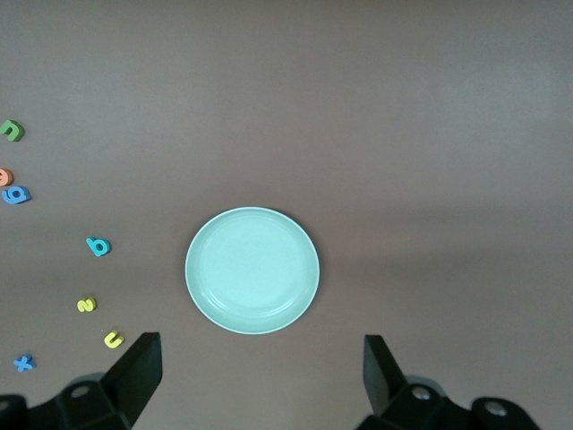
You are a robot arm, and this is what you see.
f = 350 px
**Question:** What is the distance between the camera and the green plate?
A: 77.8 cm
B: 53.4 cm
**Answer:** B

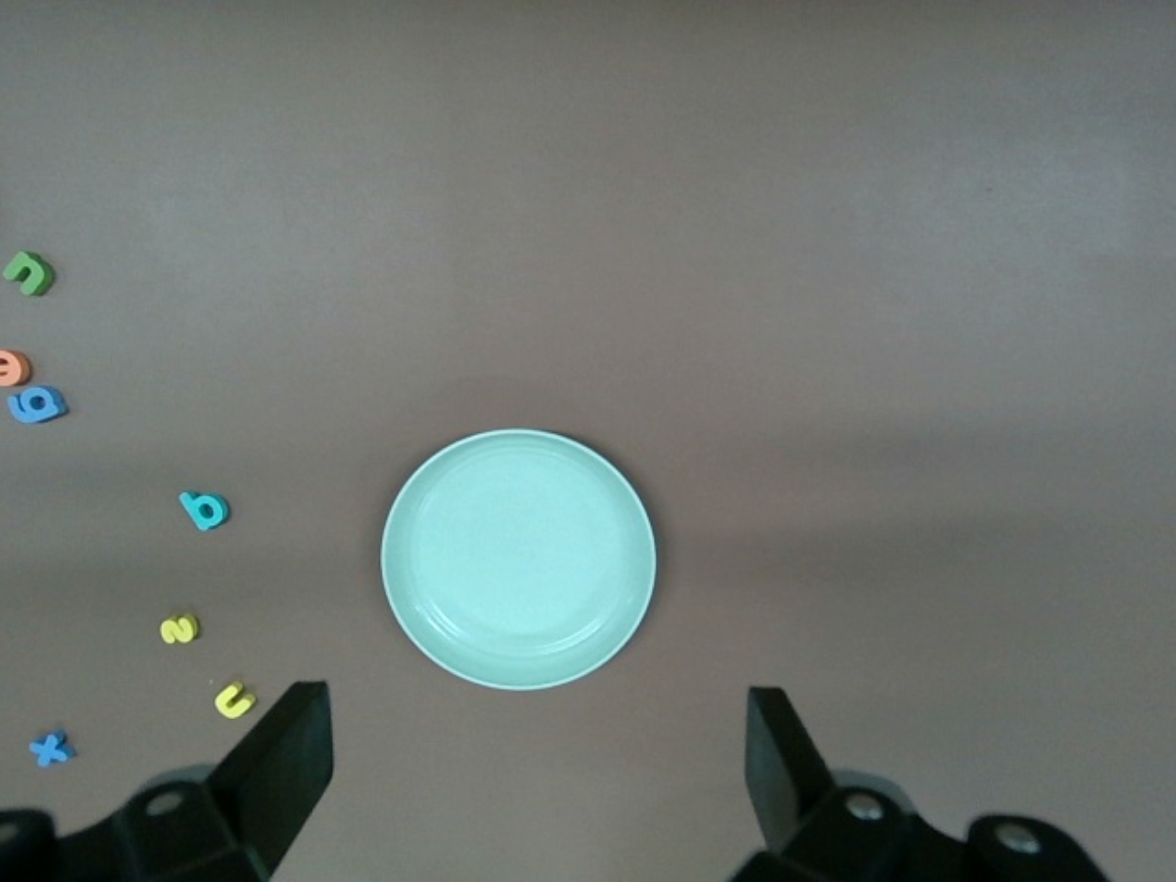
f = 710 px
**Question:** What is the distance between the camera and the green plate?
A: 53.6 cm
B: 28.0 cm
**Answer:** A

